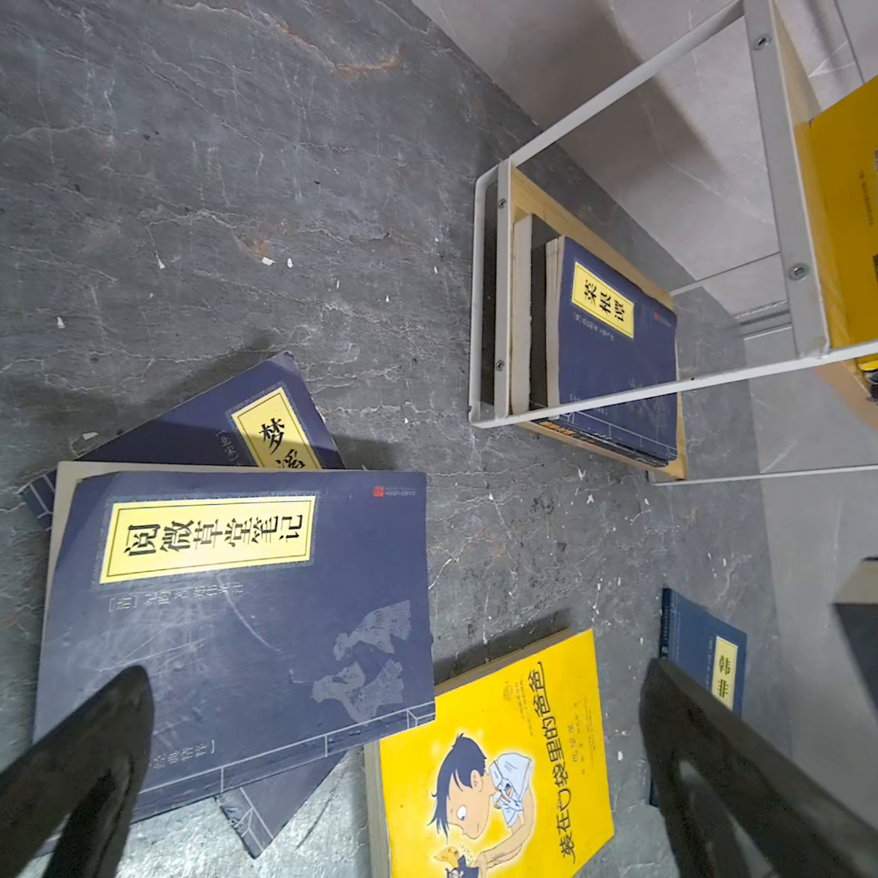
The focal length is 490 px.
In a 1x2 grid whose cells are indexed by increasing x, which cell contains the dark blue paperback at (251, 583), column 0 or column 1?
column 0
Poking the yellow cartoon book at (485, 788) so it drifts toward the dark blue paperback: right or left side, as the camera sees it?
right
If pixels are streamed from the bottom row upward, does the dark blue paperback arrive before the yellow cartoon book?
no
